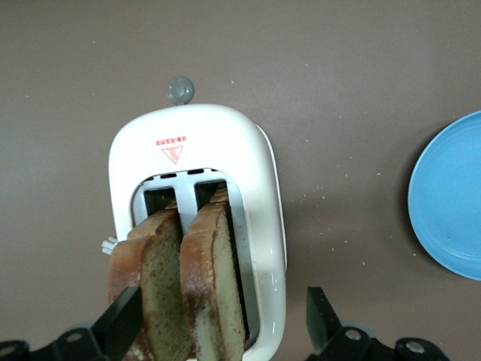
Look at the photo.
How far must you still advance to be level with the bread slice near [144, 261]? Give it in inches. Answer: Around 0.4 in to go.
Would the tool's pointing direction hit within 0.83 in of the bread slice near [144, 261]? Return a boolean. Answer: False
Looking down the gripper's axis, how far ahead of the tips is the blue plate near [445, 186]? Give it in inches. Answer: 7.3 in in the pointing direction.
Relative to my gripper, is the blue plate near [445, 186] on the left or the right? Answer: Right for the blue plate near [445, 186].
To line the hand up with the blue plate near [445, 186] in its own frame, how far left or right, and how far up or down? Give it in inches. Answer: You'd move 9.9 in right and 1.7 in up.
